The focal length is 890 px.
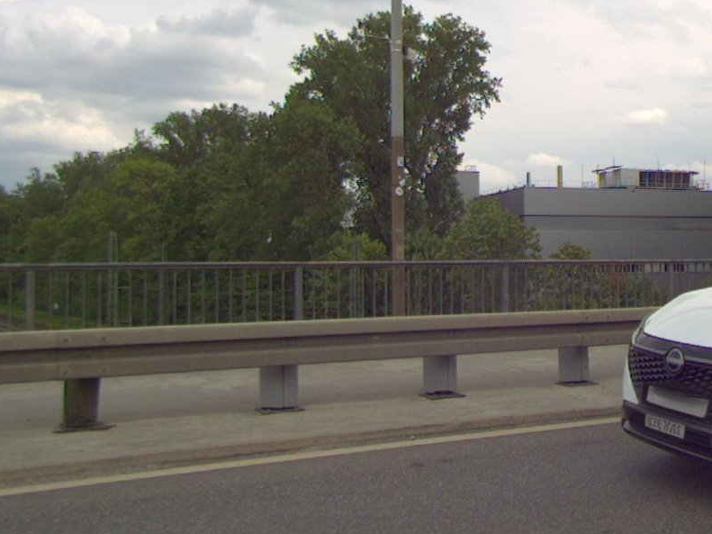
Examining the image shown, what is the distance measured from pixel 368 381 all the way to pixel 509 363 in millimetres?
1597

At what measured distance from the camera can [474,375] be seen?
7743 millimetres

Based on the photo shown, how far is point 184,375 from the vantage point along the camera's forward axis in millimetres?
8224

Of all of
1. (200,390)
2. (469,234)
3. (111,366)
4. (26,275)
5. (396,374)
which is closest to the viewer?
(111,366)

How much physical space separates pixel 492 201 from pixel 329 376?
184 feet

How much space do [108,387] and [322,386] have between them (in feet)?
5.60

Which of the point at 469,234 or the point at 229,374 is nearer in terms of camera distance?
the point at 229,374

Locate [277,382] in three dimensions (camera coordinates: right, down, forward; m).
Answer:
(-0.54, 0.81, 6.83)

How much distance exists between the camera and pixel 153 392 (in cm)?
738

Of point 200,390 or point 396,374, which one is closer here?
point 200,390

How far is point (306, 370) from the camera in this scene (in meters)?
8.20

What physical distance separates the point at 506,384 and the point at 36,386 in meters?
3.74

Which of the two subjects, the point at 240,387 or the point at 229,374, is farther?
the point at 229,374

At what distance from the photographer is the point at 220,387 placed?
7480 millimetres

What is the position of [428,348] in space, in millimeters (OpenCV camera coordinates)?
(601, 641, 7257)

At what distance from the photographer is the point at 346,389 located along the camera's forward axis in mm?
7217

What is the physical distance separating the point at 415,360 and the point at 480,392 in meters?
1.71

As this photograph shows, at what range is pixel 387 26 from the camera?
33.8 feet

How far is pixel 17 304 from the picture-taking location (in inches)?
348

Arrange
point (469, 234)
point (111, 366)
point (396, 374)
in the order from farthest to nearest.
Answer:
point (469, 234)
point (396, 374)
point (111, 366)

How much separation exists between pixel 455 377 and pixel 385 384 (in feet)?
2.14

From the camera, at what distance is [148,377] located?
26.3 ft

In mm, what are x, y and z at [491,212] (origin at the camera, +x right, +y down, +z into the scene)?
(9646, -3659, 61983)
